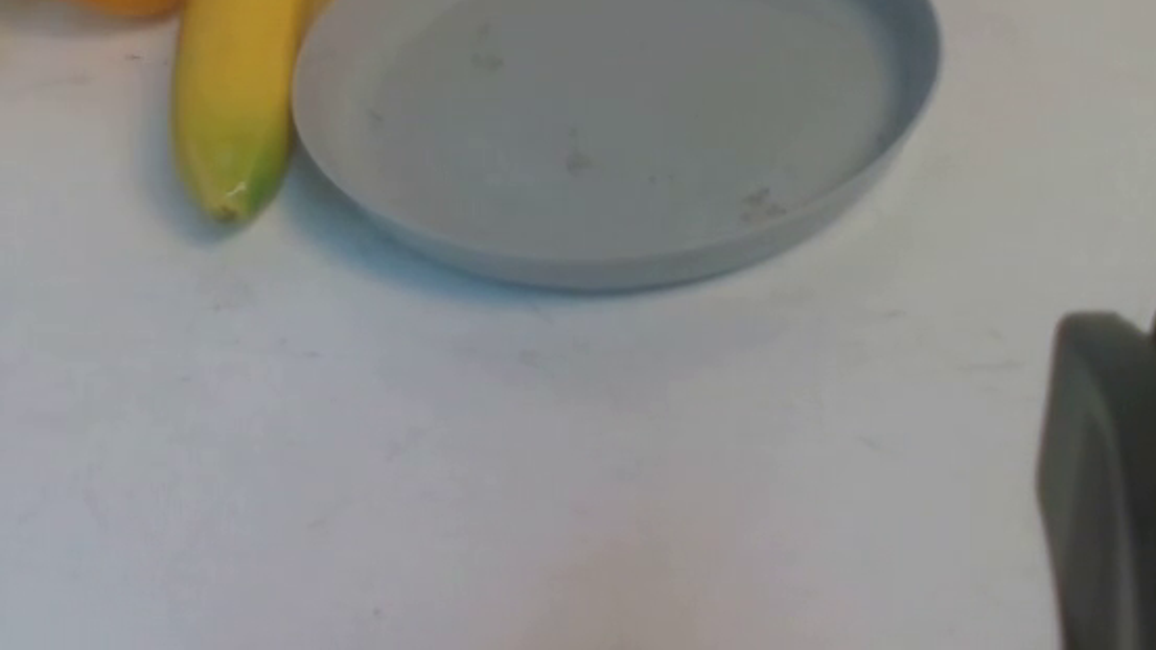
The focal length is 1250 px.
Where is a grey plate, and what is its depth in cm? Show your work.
Position in the image: (630, 84)
Edges: (296, 127), (937, 47)
Size in pixels = √((937 - 296)² + (127 - 47)²) = 646 px
Real size ≈ 17.9 cm
Distance = focal length · real size / size in pixels = 1250 · 17.9 / 646 = 34.6 cm
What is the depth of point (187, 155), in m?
0.330
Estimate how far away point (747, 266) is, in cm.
31.4
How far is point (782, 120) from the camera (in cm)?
35.4
